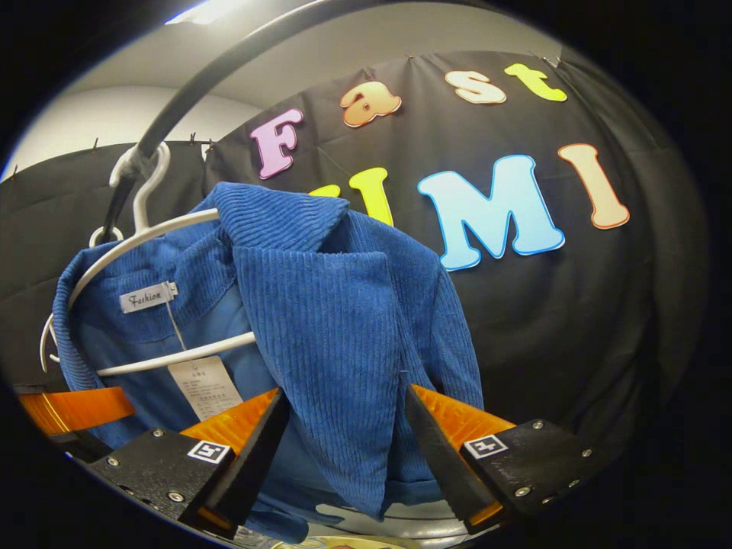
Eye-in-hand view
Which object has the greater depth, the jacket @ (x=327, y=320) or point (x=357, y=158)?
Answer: point (x=357, y=158)
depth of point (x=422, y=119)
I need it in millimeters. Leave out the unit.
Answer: 630
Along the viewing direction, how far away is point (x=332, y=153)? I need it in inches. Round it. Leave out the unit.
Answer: 31
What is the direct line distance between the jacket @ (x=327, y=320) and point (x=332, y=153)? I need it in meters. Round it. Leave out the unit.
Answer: 0.86
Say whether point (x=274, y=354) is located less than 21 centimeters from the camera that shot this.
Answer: Yes.
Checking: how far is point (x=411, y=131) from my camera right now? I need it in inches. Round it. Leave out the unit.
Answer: 26
